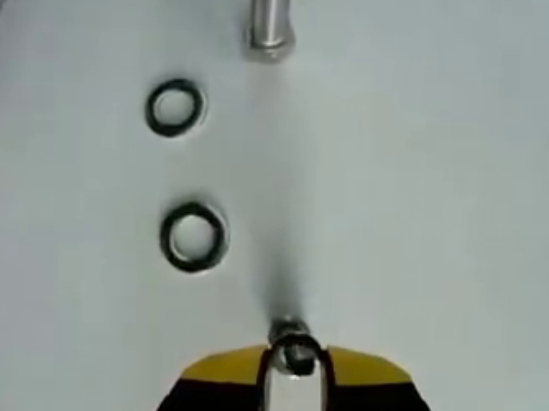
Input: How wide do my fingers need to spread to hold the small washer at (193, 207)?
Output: About 3.5 centimetres.
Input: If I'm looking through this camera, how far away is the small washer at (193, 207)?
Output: About 17.1 centimetres.
